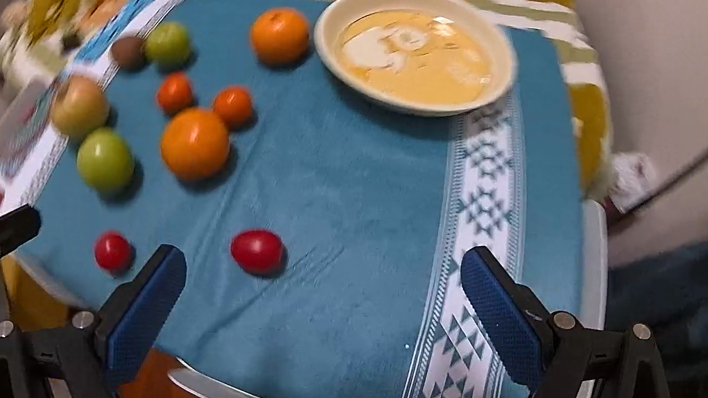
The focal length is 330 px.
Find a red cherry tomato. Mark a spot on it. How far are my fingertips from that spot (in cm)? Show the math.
Where the fingertips would meet: at (324, 247), depth ≈ 12.9 cm
Red cherry tomato: at (260, 251), depth ≈ 20.1 cm
Forward = object depth − fingertip depth = 20.1 − 12.9 = 7.2 cm
Right of the fingertips ≈ -4.1 cm
Down from the fingertips ≈ 2.4 cm
Total distance = √(forward² + right² + down²) = √(7.2² + (-4.1)² + 2.4²) = 8.6 cm
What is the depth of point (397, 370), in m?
0.17
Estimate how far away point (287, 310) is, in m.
0.20
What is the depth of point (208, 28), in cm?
37.6
